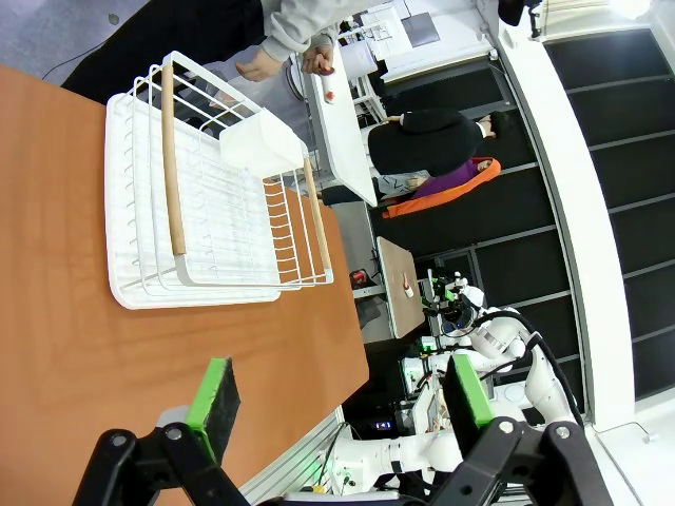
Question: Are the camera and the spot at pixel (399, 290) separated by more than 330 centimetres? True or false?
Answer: False

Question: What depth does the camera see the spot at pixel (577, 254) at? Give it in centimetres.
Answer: 400.2 centimetres

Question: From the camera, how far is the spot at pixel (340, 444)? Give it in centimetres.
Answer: 104.3 centimetres

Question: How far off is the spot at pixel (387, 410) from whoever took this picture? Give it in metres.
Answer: 2.246 metres

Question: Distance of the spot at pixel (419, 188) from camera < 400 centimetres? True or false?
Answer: True

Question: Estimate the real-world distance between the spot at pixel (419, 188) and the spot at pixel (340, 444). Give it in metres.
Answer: 2.477 metres

